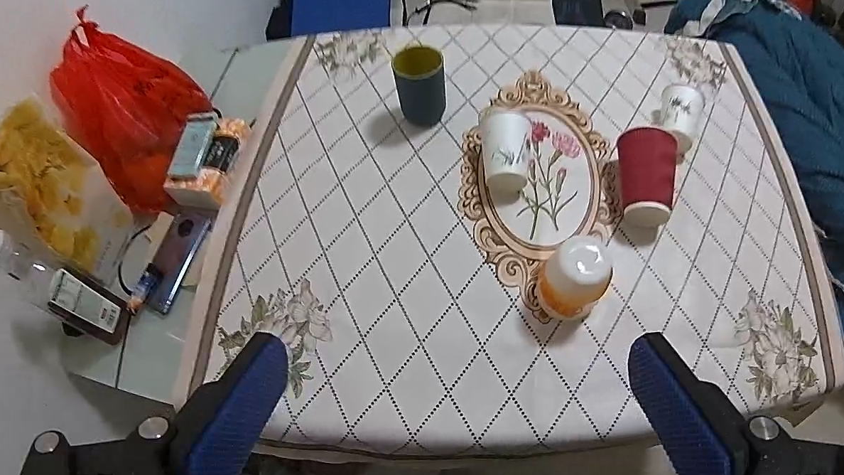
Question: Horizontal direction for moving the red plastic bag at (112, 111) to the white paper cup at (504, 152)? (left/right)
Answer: Right

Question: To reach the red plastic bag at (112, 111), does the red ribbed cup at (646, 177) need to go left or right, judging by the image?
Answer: Left

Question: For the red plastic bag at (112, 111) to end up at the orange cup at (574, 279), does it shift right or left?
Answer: Right

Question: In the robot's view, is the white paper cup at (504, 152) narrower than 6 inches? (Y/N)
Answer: Y

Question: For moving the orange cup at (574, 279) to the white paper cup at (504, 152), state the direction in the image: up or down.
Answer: Up

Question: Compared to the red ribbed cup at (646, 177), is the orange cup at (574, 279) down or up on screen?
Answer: Down

